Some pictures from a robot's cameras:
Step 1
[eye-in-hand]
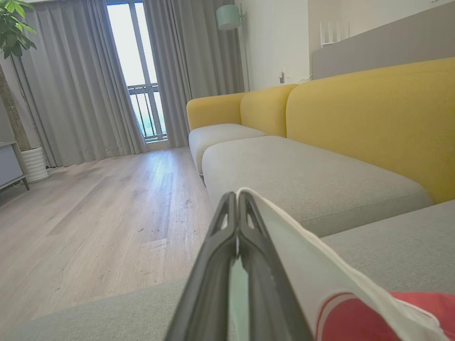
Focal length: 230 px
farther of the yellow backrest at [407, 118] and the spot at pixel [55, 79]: spot at pixel [55, 79]
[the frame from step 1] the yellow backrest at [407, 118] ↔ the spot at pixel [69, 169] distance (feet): 11.6
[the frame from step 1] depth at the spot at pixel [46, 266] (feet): 3.4
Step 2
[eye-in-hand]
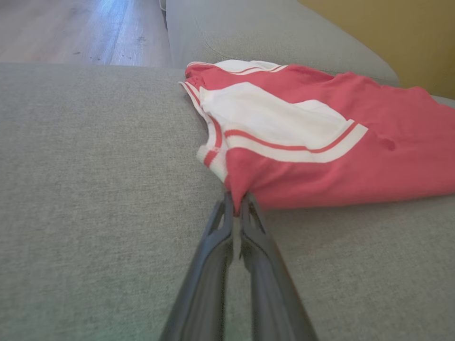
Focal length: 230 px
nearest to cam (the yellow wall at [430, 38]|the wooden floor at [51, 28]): yellow wall
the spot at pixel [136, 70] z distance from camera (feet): 0.9
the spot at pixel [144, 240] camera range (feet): 0.4
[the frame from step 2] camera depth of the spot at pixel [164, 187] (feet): 0.5
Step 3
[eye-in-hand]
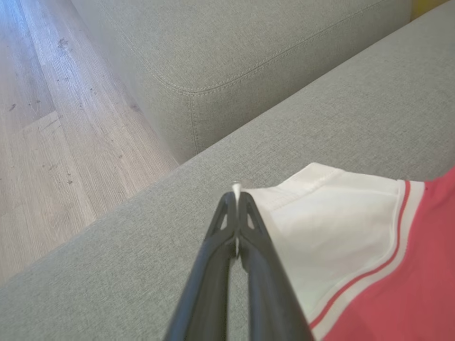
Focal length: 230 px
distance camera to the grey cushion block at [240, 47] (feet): 1.2
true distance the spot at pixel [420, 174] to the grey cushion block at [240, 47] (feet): 0.9
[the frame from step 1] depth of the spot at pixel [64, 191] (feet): 6.9
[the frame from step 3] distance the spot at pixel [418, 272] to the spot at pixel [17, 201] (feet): 3.0
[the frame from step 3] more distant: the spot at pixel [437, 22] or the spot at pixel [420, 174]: spot at pixel [437, 22]
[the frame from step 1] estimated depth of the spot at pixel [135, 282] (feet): 2.9
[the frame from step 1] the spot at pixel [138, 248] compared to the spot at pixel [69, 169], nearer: spot at pixel [138, 248]
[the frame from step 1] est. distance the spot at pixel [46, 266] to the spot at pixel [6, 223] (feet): 2.9
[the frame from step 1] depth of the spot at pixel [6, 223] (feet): 5.2
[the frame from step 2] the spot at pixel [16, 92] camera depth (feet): 0.6
